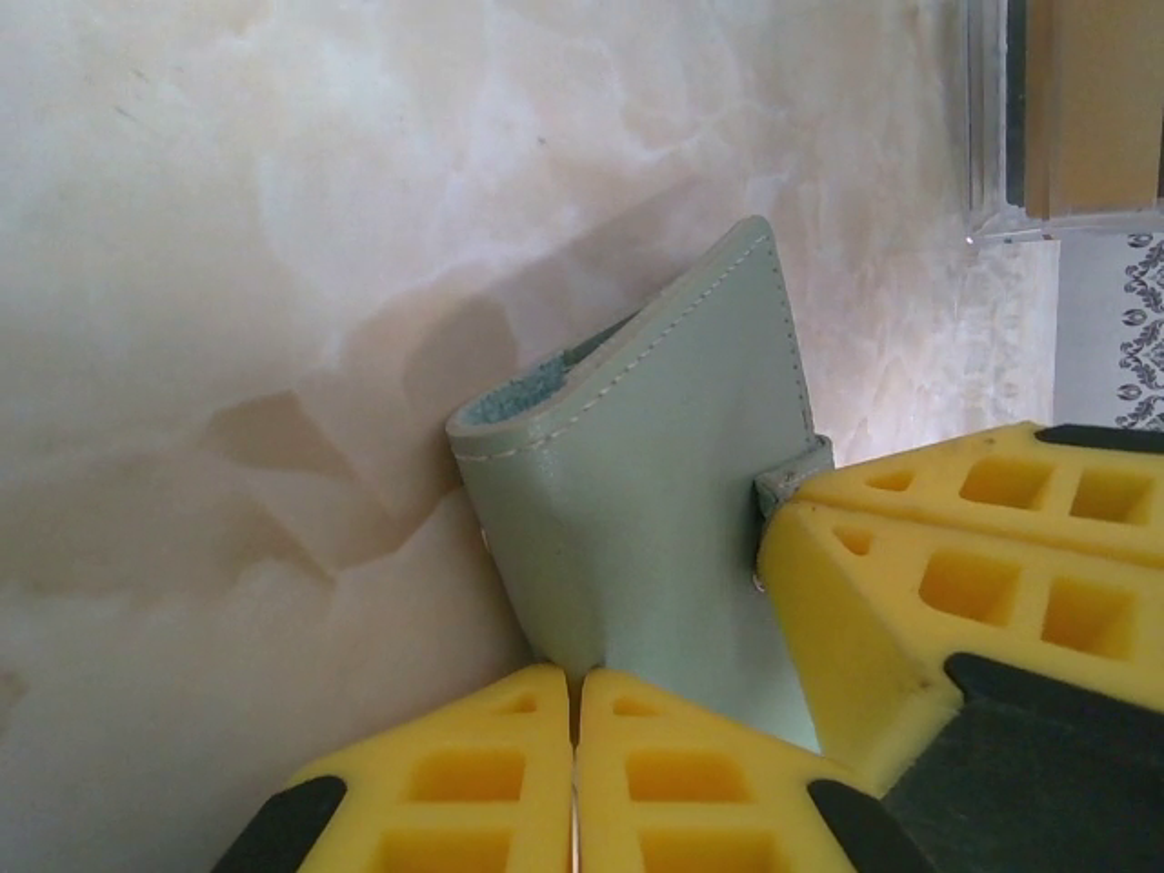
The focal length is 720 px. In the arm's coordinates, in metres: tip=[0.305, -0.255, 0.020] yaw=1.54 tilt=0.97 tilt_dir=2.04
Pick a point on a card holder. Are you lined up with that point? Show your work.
Card holder: at (655, 491)
Going straight down, the gripper lands at: (530, 688)
Error right in the image ≈ 0.006 m
Error up in the image ≈ 0.028 m
Image right, in the arm's axes = (cos(yaw), sin(yaw)) = (cos(1.54), sin(1.54)) = (0.031, 1.000)
Image up, in the arm's axes = (-sin(yaw), cos(yaw)) = (-1.000, 0.031)
Move = error right * image right + error up * image up = 0.006 * (0.031, 1.000) + 0.028 * (-1.000, 0.031) = (-0.028, 0.007) m
New position = tip + move = (0.305, -0.255) + (-0.028, 0.007) = (0.277, -0.248) m
Length of the move = sqrt((-0.028)^2 + 0.007^2) = 0.029 m
Lined up (within 0.02 m)? 0.029 >= 0.02, so no
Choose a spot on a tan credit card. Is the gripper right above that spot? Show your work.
Tan credit card: at (1092, 100)
Going straight down, the gripper lands at: (530, 688)
Error right in the image ≈ 0.240 m
Error up in the image ≈ 0.147 m
Image right, in the arm's axes = (cos(yaw), sin(yaw)) = (cos(1.54), sin(1.54)) = (0.031, 1.000)
Image up, in the arm's axes = (-sin(yaw), cos(yaw)) = (-1.000, 0.031)
Move = error right * image right + error up * image up = 0.240 * (0.031, 1.000) + 0.147 * (-1.000, 0.031) = (-0.140, 0.245) m
New position = tip + move = (0.305, -0.255) + (-0.140, 0.245) = (0.165, -0.010) m
Length of the move = sqrt((-0.140)^2 + 0.245^2) = 0.282 m
Lined up (within 0.02 m)? 0.282 >= 0.02, so no
